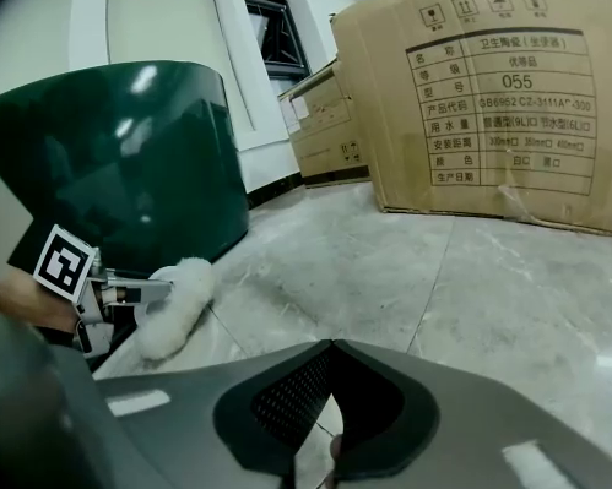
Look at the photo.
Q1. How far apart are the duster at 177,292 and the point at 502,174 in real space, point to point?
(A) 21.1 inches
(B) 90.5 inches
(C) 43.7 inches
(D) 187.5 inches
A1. (A)

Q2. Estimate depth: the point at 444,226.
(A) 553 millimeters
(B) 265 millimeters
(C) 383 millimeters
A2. (B)

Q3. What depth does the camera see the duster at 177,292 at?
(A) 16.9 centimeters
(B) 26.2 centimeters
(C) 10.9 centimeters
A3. (B)

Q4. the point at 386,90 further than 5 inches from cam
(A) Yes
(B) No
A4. (A)

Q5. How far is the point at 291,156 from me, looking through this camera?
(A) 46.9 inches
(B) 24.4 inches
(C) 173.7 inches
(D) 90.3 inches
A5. (A)

